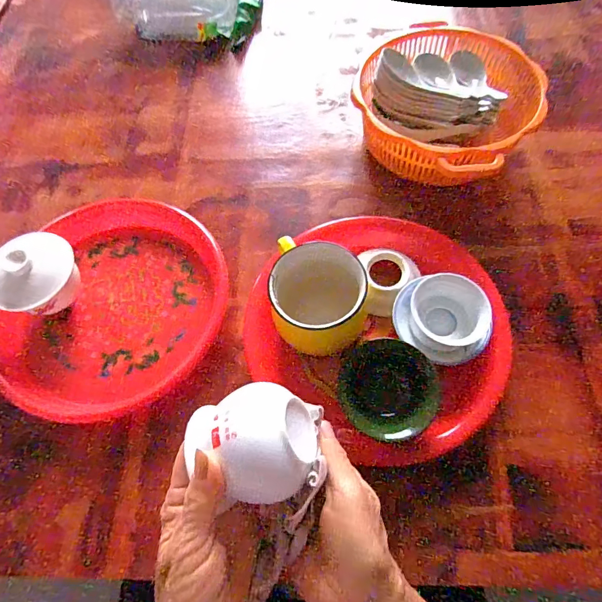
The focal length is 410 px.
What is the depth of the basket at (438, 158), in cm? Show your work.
Opposite edges: (351, 101), (547, 101)
True span ≈ 24.2 cm
Span in pixels = 547 - 351 = 196 px
Distance from the camera = focal length × true span / span in pixels = 410 × 24.2 / 196 = 50.6 cm
